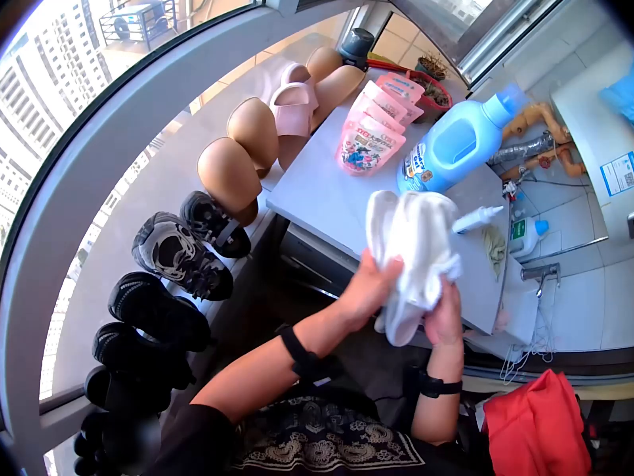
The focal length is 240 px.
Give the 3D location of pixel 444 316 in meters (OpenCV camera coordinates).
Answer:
(0.193, 0.117, 0.317)

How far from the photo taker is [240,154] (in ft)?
1.425

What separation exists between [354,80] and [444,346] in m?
0.661

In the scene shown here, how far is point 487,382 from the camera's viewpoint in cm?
81.1

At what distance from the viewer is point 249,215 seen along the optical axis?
598mm

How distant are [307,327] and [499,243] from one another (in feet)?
2.128

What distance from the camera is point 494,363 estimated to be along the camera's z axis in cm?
76.2

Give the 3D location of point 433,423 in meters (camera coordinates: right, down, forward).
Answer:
(0.186, 0.292, 0.267)

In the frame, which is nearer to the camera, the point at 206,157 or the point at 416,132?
the point at 206,157

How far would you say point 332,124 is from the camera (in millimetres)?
575

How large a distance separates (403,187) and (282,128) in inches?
12.74

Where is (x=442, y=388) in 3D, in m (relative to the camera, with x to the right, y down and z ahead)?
(0.204, 0.241, 0.298)

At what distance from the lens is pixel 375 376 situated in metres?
1.240

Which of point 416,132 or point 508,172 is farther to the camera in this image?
point 508,172

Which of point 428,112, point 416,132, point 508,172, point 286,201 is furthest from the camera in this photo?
point 508,172

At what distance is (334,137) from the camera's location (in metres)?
0.559

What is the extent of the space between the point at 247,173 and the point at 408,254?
334 mm

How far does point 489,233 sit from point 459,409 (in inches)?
20.93

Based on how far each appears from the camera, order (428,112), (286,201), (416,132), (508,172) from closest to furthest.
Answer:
(286,201) → (428,112) → (416,132) → (508,172)

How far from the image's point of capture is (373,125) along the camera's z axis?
0.411 meters

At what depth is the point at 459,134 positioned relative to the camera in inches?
14.55

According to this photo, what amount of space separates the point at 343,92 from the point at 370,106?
20.4cm
